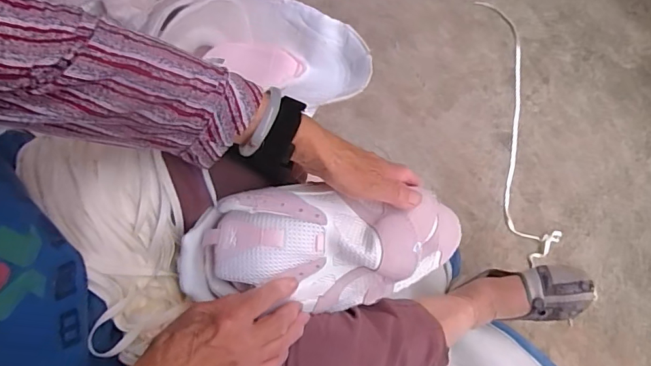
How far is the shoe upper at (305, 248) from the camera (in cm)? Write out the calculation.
Edges: (181, 241), (453, 255)
Real size ≈ 27.9 cm
Size in the image = √((453 − 181)² + (255 − 241)²) = 272 px
Focal length ≈ 460 px
Depth = focal length × real size / size in the image = 460 × 27.9 / 272 = 47.2 cm
